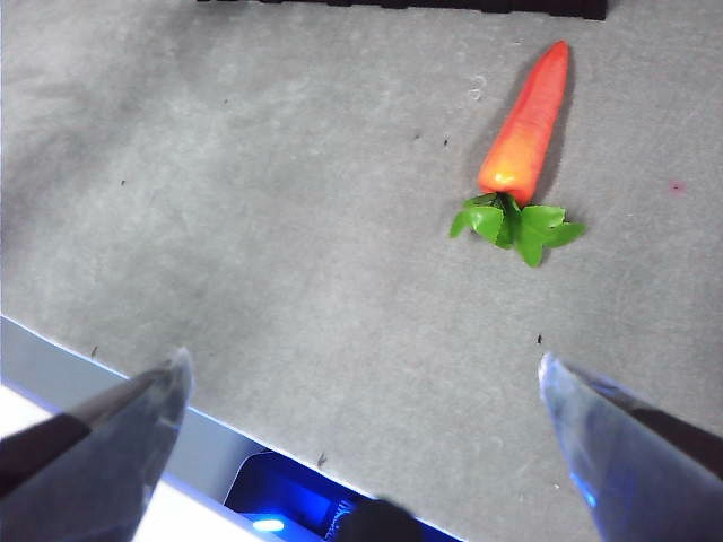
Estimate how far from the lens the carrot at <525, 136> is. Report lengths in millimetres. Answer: 340
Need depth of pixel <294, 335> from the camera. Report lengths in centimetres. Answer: 37.4
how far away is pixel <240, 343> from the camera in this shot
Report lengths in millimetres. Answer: 384
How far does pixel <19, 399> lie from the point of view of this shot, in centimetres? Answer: 43.4
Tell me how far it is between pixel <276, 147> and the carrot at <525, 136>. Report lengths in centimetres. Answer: 20.8
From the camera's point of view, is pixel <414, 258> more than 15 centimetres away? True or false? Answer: True
